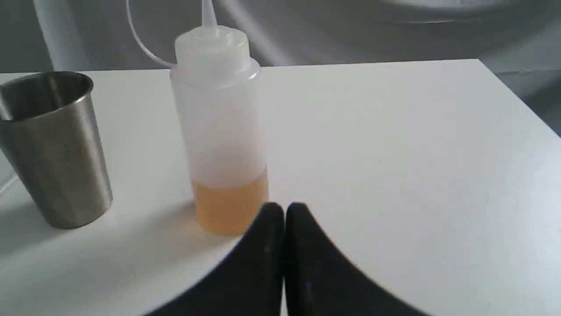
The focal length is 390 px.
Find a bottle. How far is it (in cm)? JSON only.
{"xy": [221, 132], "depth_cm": 29.1}
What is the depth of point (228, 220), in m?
0.348
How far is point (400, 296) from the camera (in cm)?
30.9
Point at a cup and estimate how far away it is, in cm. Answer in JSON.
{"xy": [55, 149], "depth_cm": 31.0}
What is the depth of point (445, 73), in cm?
69.0
